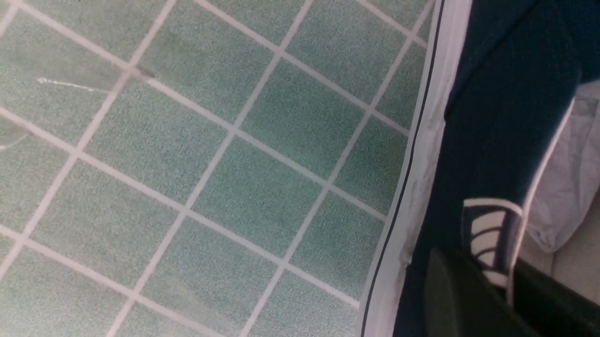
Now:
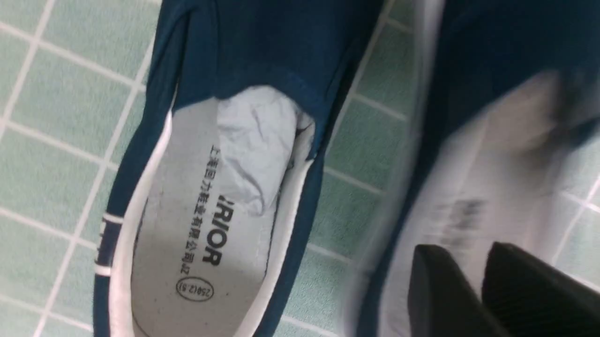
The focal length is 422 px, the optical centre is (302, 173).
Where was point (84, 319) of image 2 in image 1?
out of view
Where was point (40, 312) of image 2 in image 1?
out of view
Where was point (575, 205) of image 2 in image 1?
out of view
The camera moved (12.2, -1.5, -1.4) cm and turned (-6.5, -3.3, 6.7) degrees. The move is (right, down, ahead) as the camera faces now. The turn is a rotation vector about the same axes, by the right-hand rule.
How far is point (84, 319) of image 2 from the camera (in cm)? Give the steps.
In image 1: out of view, so can't triangulate
Depth ≈ 21.7 cm
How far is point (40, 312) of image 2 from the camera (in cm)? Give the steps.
In image 1: out of view, so can't triangulate
Depth ≈ 21.4 cm
